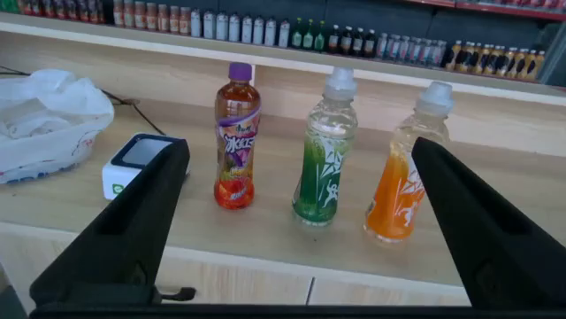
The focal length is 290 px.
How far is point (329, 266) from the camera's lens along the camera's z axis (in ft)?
1.29

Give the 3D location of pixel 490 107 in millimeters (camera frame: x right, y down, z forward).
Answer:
(526, -130, 725)

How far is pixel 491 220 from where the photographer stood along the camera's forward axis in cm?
8.1

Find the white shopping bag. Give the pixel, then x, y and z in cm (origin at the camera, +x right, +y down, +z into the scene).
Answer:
(44, 120), at (-46.1, -7.6, 55.9)

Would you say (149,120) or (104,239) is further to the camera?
(149,120)

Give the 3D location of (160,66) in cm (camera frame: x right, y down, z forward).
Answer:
(-32.0, -24.6, 76.1)

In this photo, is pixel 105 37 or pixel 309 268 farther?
pixel 105 37

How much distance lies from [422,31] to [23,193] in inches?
91.26

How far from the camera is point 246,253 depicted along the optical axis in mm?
392

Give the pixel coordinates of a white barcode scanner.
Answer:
(133, 167)

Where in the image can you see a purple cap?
[240,72]

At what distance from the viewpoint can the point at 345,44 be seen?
197.1cm

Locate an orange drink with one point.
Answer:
(405, 164)

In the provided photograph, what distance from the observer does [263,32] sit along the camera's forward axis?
6.758 feet

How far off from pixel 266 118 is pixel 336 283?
46.9 centimetres

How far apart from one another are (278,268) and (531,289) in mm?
341

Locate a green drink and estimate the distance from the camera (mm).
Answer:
(324, 149), 346 mm

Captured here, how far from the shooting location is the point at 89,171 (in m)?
0.50

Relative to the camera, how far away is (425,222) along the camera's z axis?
47.8cm

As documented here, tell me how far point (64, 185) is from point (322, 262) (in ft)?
1.39

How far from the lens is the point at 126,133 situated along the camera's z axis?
24.92 inches

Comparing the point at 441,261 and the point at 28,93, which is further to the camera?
the point at 28,93
